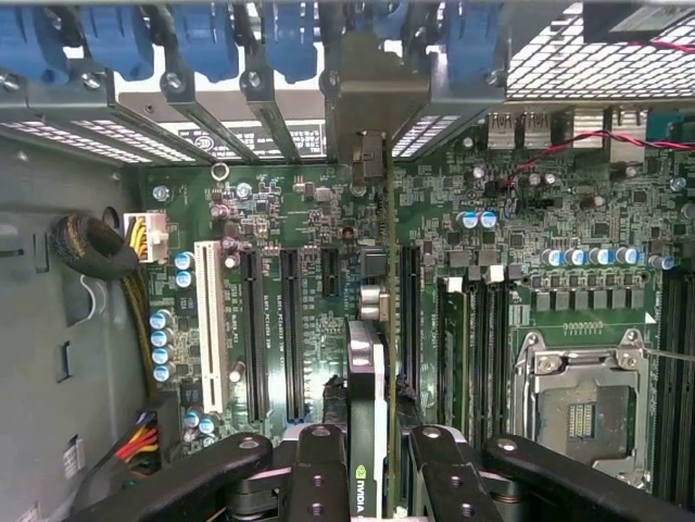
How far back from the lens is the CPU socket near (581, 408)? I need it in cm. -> Maybe 23.3 cm.
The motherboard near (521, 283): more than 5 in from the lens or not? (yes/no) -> Yes.
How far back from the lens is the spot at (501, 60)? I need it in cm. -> 10.9 cm from the camera.
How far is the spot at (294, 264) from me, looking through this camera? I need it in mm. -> Looks like 215 mm.
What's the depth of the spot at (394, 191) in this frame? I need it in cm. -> Maybe 22.0 cm.
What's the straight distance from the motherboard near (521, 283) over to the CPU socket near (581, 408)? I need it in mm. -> Around 78 mm, point to point.
